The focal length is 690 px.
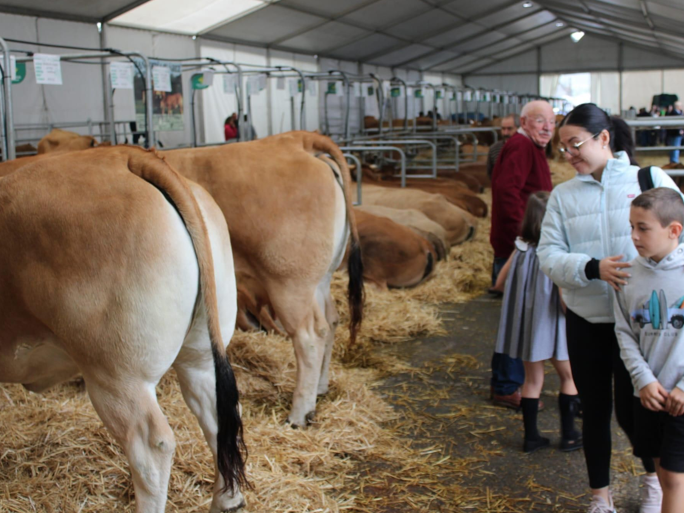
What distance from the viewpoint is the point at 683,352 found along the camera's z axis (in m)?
2.39

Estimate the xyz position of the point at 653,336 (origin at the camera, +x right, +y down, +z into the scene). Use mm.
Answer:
(1101, 284, 2446)

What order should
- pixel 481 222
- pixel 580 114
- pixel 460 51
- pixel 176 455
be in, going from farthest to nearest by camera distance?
pixel 460 51 → pixel 481 222 → pixel 176 455 → pixel 580 114

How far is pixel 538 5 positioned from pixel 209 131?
1621 centimetres

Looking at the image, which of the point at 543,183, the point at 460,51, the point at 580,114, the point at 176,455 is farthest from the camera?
the point at 460,51

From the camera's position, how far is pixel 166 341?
225cm

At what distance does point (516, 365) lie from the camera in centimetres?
414

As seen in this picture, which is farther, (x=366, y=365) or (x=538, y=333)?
(x=366, y=365)

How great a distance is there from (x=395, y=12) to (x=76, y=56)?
51.0 ft

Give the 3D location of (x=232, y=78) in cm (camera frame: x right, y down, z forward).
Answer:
(-134, -218, 842)

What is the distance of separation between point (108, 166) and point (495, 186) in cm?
307

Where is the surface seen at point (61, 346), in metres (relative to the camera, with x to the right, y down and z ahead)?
(-0.96, 0.31, 2.35)

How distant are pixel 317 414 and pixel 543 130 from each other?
239cm

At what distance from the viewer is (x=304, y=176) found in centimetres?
394

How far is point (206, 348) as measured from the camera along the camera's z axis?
261 centimetres

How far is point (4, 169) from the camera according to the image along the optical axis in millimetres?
3734

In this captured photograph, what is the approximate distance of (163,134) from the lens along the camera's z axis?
48.7 ft

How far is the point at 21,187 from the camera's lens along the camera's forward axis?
2.27 m

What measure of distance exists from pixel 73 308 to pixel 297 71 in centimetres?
766

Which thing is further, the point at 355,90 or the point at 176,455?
the point at 355,90

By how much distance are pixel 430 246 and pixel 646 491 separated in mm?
4326

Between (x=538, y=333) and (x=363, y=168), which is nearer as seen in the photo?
(x=538, y=333)

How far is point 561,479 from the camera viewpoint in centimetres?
330
